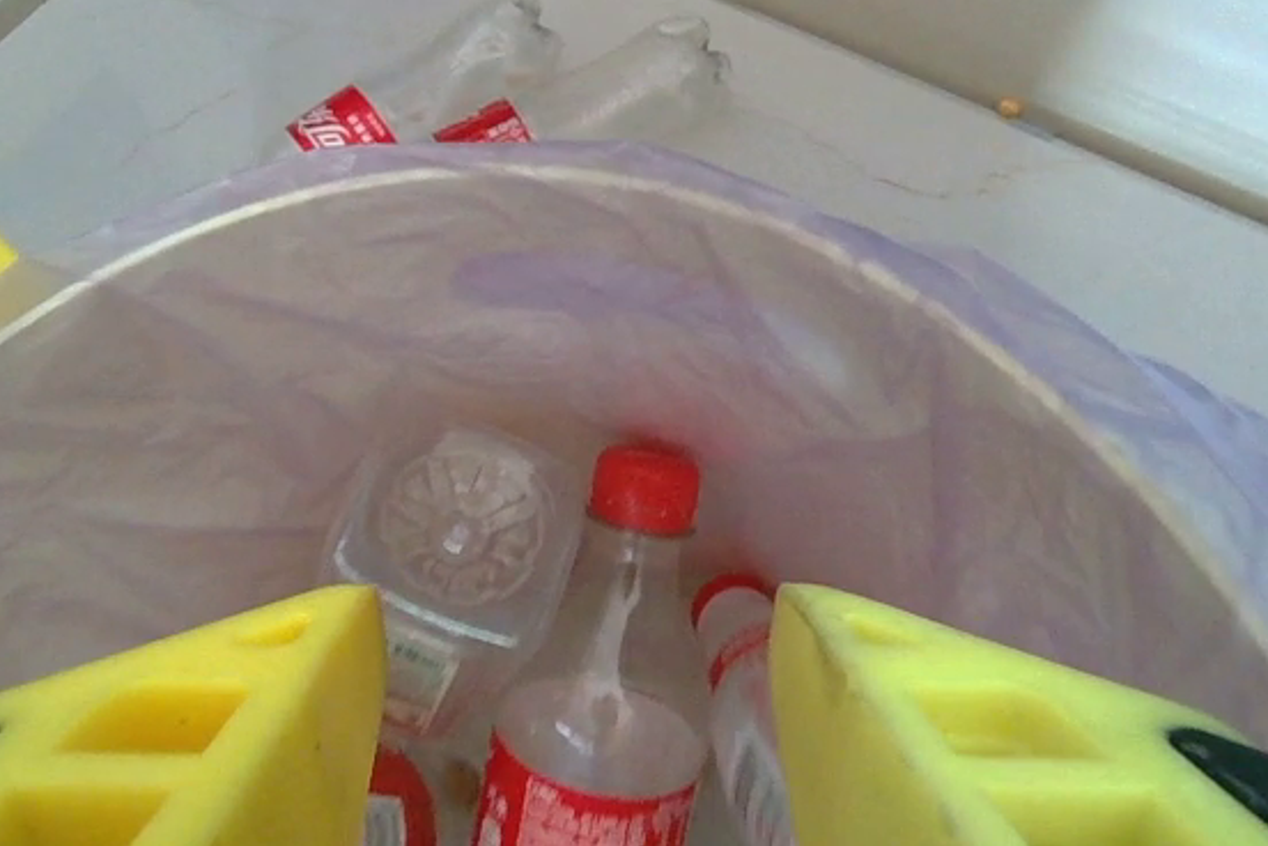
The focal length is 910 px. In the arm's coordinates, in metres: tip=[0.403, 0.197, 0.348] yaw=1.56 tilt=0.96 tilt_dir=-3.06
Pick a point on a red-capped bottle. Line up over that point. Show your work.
Red-capped bottle: at (616, 677)
Going straight down, the gripper lands at: (661, 723)
Offset right in the picture ≈ -0.011 m
Offset up in the picture ≈ 0.011 m
Picture right, in the arm's axes = (cos(yaw), sin(yaw)) = (cos(1.56), sin(1.56)) = (0.011, 1.000)
Picture up, in the arm's axes = (-sin(yaw), cos(yaw)) = (-1.000, 0.011)
Move = offset right × picture right + offset up × picture up = -0.011 × (0.011, 1.000) + 0.011 × (-1.000, 0.011) = (-0.011, -0.011) m
New position = tip + move = (0.403, 0.197) + (-0.011, -0.011) = (0.392, 0.186) m
Distance to move = √((-0.011)² + (-0.011)²) = 0.016 m
Lined up already (within 0.02 m)? 0.016 < 0.02, so yes
